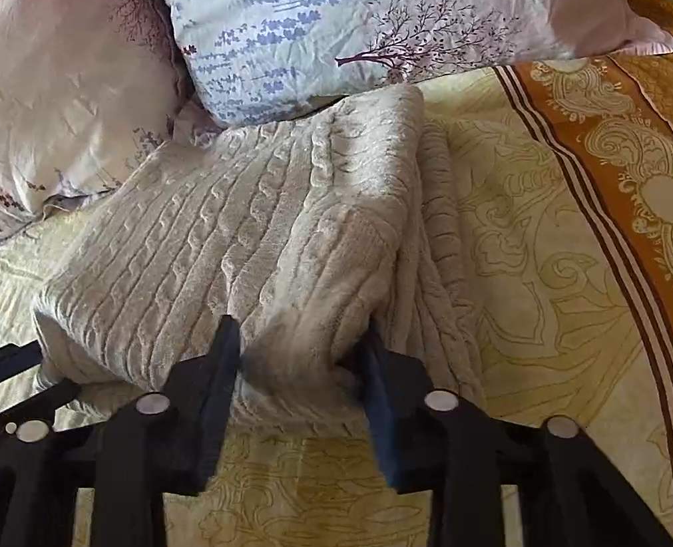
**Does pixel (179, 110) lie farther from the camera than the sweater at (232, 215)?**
Yes

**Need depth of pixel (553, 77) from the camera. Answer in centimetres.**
Estimated at 24.2 cm.

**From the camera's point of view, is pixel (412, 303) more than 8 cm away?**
Yes

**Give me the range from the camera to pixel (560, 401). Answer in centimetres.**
About 13.6 cm from the camera.

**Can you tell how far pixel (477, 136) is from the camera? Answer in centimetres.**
It's about 23.1 cm away.

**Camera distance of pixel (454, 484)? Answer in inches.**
Maybe 2.4 in.

